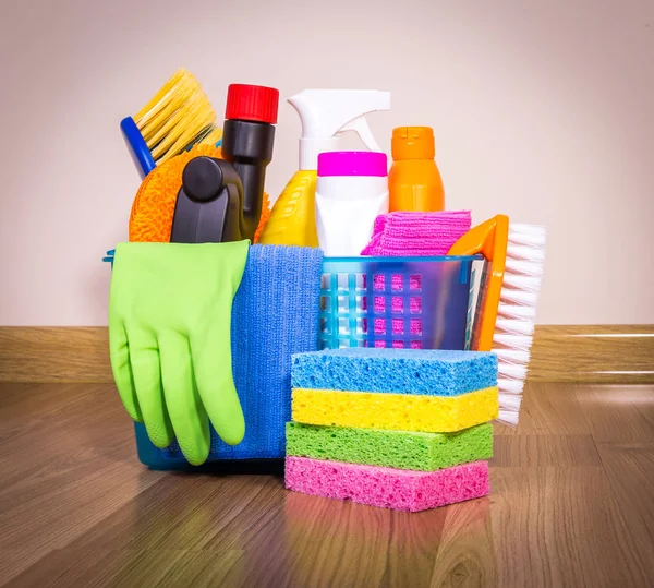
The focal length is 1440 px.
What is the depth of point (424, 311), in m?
1.333
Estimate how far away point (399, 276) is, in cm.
133.4
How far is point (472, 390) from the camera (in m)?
1.227
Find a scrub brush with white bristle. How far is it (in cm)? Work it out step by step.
Position in the image: (507, 300)
Edges: (503, 215), (511, 424)
Size in the image = √((511 - 503)² + (424 - 215)²) = 209 px
True size ≈ 20.0 cm
Depth = focal length × true size / size in the image = 1440 × 20.0 / 209 = 137.8 cm
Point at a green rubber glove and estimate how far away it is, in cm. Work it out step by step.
Position in the image: (177, 340)
Edges: (168, 244), (190, 463)
Size in the image = √((190 - 168)² + (463 - 244)²) = 220 px
True size ≈ 19.5 cm
Depth = focal length × true size / size in the image = 1440 × 19.5 / 220 = 127.6 cm
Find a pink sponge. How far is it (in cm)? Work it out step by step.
Position in the image: (388, 482)
Edges: (286, 478), (488, 489)
Size in the image = √((488 - 286)² + (489 - 478)²) = 202 px
True size ≈ 17.4 cm
Depth = focal length × true size / size in the image = 1440 × 17.4 / 202 = 124.0 cm
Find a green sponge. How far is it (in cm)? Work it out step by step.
Position in the image: (389, 446)
Edges: (287, 442), (492, 448)
Size in the image = √((492 - 287)² + (448 - 442)²) = 205 px
True size ≈ 17.5 cm
Depth = focal length × true size / size in the image = 1440 × 17.5 / 205 = 122.9 cm
